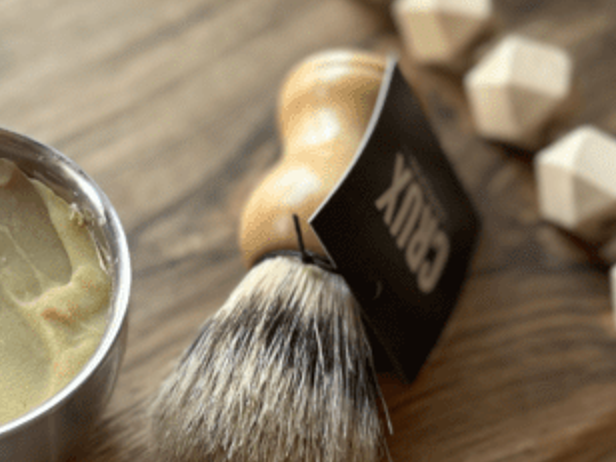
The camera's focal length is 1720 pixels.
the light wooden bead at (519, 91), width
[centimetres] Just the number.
2.3
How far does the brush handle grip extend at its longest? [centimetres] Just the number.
5.2
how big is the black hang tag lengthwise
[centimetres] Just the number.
6.8
